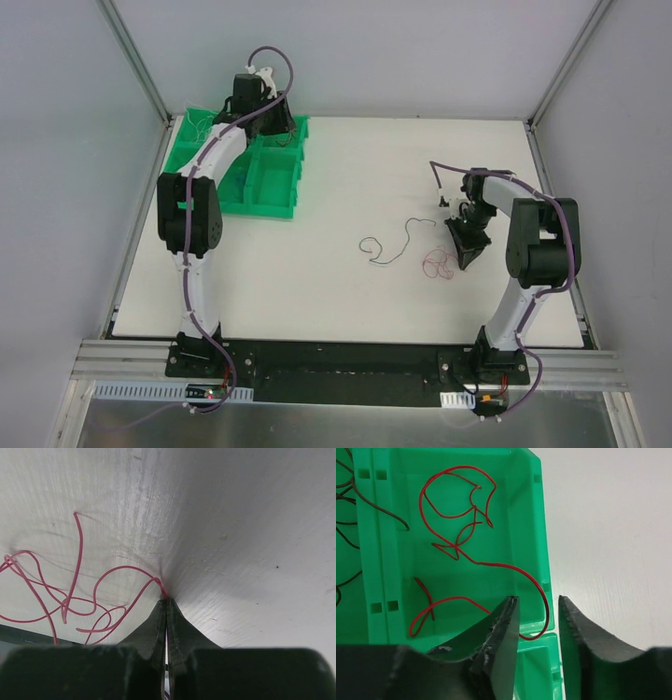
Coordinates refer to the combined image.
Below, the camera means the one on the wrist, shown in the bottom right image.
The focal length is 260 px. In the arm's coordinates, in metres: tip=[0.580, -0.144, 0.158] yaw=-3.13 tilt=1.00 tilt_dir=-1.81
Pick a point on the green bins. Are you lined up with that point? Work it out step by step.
Green bins: at (533, 521)
Going straight down, the gripper lands at: (496, 595)
Error right in the picture ≈ 0.014 m
Error up in the picture ≈ 0.062 m
Picture right, in the arm's axes = (cos(yaw), sin(yaw)) = (cos(-3.13), sin(-3.13)) = (-1.000, -0.012)
Picture up, in the arm's axes = (-sin(yaw), cos(yaw)) = (0.012, -1.000)
Move = error right × picture right + error up × picture up = 0.014 × (-1.000, -0.012) + 0.062 × (0.012, -1.000) = (-0.013, -0.062) m
New position = tip + move = (0.580, -0.144) + (-0.013, -0.062) = (0.567, -0.206) m
Distance to move = √((-0.013)² + (-0.062)²) = 0.063 m
Lined up (within 0.02 m)? 0.063 ≥ 0.02, so no
